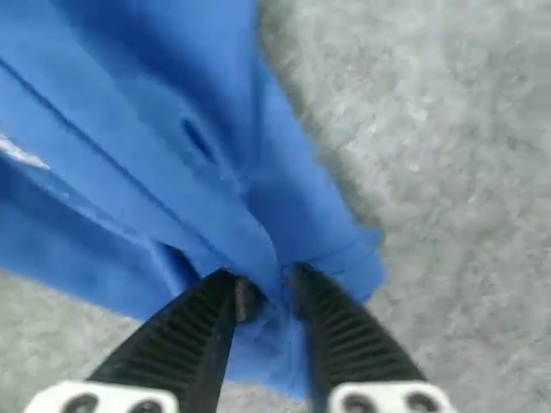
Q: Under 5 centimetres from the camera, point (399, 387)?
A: No
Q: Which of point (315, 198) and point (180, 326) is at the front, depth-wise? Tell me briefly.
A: Comparing how far point (315, 198) and point (180, 326) are from the camera, the nearer is point (180, 326).
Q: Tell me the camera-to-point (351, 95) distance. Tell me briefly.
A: Point (351, 95) is at a depth of 13.9 centimetres.
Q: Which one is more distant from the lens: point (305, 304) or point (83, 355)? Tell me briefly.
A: Of the pair point (305, 304) and point (83, 355), the one farther out is point (83, 355).
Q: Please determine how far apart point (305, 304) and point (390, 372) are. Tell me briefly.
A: Point (390, 372) lies at a distance from point (305, 304) of about 3.2 centimetres.
